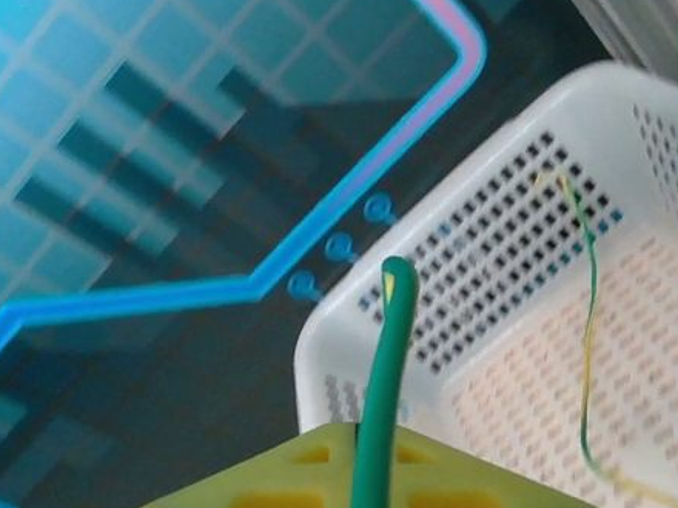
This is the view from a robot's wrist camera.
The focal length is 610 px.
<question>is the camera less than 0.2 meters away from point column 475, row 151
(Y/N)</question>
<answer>N</answer>
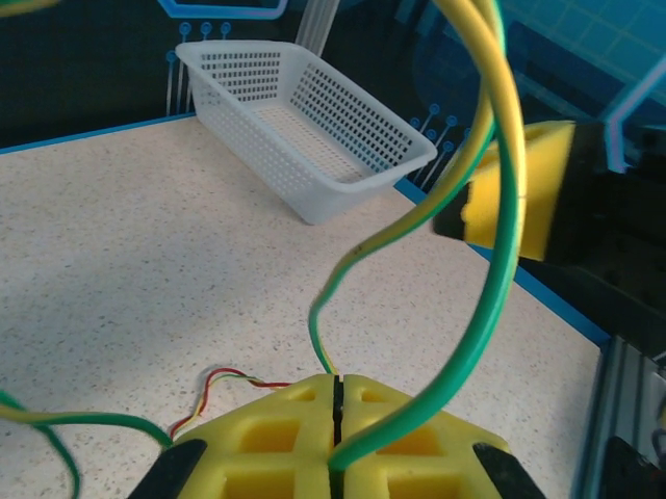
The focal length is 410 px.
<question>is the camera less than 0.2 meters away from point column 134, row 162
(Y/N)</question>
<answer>N</answer>
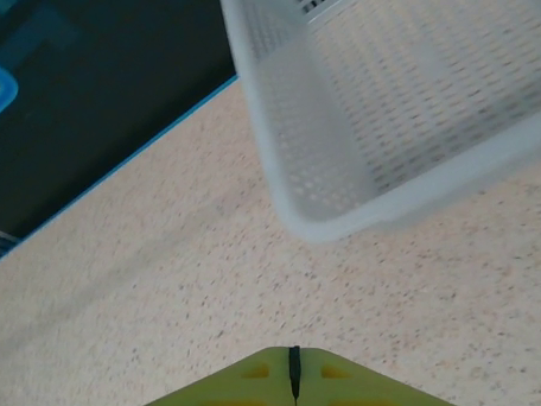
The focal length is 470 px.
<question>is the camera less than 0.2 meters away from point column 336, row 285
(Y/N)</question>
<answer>N</answer>
